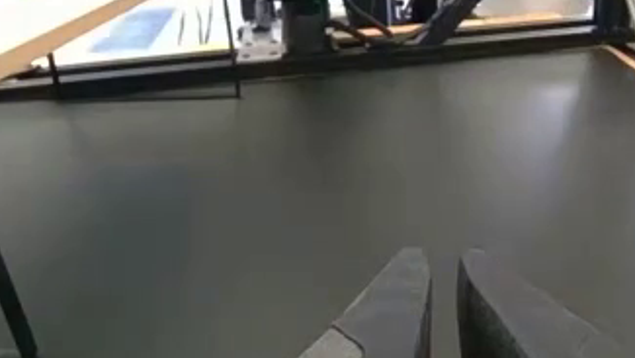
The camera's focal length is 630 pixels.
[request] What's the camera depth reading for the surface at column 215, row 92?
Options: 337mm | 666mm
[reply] 666mm
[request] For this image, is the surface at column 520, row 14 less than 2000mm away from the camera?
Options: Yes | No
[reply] Yes
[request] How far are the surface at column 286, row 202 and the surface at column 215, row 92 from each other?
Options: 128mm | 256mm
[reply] 256mm
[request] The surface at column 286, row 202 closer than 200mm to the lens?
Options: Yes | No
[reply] No
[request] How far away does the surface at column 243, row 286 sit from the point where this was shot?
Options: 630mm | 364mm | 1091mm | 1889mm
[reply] 364mm
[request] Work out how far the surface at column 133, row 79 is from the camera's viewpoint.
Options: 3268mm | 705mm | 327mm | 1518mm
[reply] 705mm
